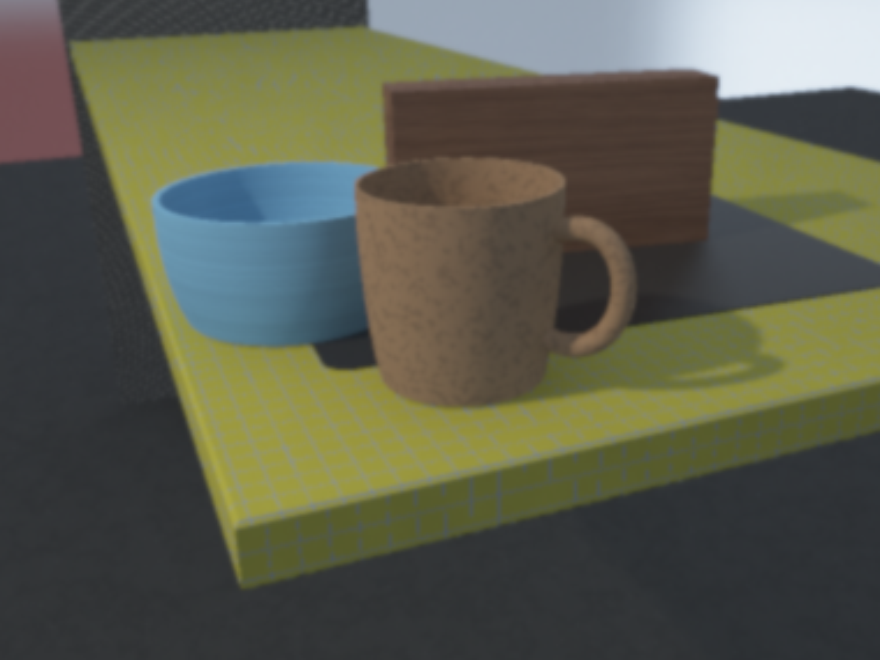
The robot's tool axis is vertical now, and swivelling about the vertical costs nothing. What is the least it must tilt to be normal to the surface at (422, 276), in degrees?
87

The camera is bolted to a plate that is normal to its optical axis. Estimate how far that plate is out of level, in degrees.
68

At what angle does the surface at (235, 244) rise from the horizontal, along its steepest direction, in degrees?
89

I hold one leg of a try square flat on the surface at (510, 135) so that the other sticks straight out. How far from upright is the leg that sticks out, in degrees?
90

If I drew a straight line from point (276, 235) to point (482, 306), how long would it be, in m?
0.113

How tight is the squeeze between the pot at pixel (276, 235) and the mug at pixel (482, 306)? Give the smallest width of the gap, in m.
0.017

